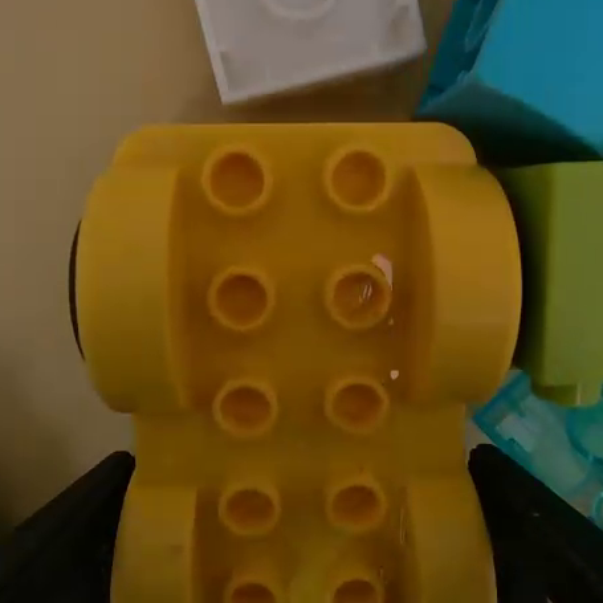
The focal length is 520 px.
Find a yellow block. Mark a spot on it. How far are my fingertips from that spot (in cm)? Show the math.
Where the fingertips would meet: pixel (304, 477), depth ≈ 9.5 cm
Yellow block: pixel (298, 286), depth ≈ 6.8 cm
Ahead = object depth − fingertip depth = 6.8 − 9.5 = -2.7 cm
Right of the fingertips ≈ -0.1 cm
Down from the fingertips ≈ -3.5 cm
Total distance = √(ahead² + right² + down²) = √((-2.7)² + (-0.1)² + (-3.5)²) = 4.4 cm
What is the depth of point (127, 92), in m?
0.09
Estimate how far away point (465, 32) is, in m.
0.08
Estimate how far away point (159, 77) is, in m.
0.09
